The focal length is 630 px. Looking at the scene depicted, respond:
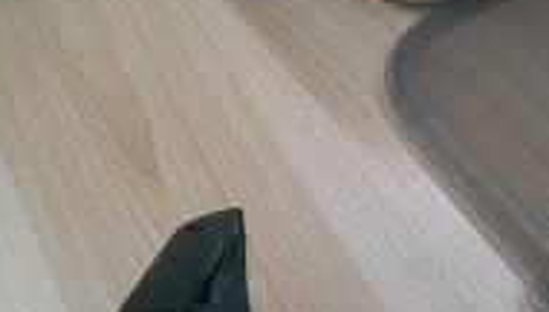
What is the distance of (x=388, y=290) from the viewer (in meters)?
0.173

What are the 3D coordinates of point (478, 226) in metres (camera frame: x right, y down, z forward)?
(0.061, 0.021, 0.182)

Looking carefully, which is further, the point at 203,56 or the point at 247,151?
the point at 203,56

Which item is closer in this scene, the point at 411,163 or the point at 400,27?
the point at 411,163

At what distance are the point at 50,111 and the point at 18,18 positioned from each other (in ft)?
0.160

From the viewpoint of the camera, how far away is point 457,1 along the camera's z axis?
231 mm

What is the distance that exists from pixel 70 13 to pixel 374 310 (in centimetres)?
16.1

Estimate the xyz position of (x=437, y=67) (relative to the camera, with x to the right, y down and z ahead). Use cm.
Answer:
(5.7, -3.0, 21.6)

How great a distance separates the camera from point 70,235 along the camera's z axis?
19.4 cm

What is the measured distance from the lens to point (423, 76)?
21.4cm

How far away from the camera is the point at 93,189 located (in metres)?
0.202

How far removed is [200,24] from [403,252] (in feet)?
0.381

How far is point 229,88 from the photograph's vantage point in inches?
8.71

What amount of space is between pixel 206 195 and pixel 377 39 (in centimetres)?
8.5

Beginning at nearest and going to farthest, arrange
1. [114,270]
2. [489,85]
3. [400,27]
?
1. [114,270]
2. [489,85]
3. [400,27]

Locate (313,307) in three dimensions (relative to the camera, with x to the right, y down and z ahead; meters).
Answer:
(0.011, 0.042, 0.173)

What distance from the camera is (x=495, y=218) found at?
0.182 m

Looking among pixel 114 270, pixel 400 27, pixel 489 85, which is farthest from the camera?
pixel 400 27

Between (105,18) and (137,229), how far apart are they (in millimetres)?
92

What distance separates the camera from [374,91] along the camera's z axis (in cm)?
21.5

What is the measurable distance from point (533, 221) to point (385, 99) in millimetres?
64

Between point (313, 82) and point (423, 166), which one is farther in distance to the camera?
point (313, 82)

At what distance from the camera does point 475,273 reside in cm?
17.4
